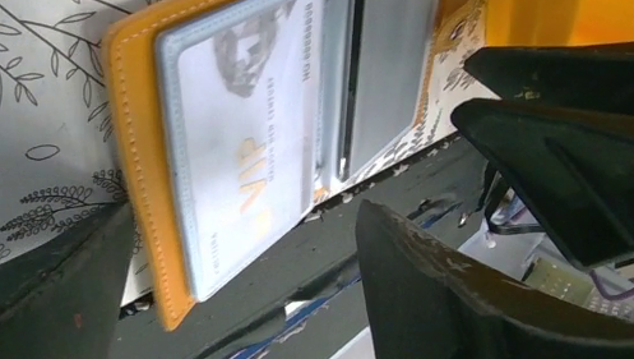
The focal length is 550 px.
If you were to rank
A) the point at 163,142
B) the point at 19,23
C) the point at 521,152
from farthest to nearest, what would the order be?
the point at 521,152 → the point at 163,142 → the point at 19,23

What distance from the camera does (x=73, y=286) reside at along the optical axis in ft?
0.30

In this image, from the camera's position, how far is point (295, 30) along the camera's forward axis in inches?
6.05

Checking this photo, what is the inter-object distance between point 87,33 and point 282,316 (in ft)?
0.58

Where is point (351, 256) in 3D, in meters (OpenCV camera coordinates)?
(0.017, 0.040, 0.294)

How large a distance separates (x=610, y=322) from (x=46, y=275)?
0.08m

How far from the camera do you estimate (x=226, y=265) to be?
0.18 m

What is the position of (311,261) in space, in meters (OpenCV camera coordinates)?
(-0.003, 0.038, 0.260)

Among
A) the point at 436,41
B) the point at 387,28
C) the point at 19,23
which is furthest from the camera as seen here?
the point at 436,41

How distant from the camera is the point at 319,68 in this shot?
0.572ft

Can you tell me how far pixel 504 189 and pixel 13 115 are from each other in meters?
0.40

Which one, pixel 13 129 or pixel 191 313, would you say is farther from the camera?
pixel 191 313

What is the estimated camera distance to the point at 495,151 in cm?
22.5

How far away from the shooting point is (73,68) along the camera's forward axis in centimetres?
11.5

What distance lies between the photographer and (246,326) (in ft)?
0.78

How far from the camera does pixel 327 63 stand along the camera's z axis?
17.7 cm

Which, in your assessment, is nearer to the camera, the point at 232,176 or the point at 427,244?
the point at 427,244

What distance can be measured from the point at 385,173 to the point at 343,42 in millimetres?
116

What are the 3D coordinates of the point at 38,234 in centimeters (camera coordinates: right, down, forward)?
(-6.8, 1.4, 12.8)

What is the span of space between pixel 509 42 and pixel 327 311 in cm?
16.3

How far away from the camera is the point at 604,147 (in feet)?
0.67

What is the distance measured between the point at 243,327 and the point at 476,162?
22.5cm
